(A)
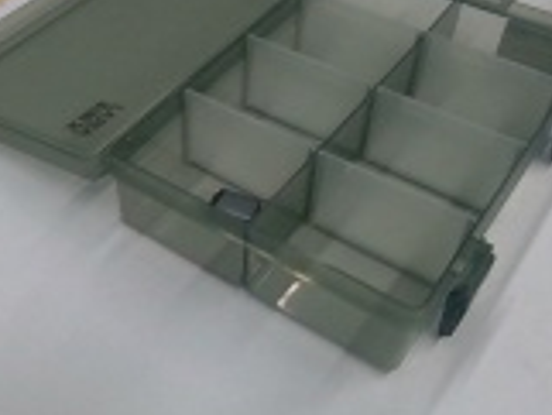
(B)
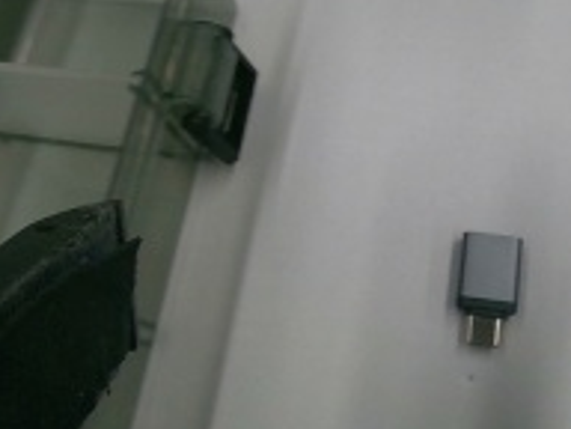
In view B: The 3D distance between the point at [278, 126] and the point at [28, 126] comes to 6.6 cm.
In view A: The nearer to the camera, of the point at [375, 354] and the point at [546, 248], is the point at [375, 354].
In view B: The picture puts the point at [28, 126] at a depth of 18.3 cm.
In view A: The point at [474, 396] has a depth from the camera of 27.8 cm.
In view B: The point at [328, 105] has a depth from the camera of 17.9 cm.
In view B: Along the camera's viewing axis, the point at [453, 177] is 16.6 cm out.
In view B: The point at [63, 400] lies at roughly 7.6 cm from the camera.
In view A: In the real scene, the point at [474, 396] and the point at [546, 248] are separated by 8.1 cm, point to point.
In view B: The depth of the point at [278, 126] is 18.0 cm.
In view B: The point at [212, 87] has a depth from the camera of 15.5 cm.
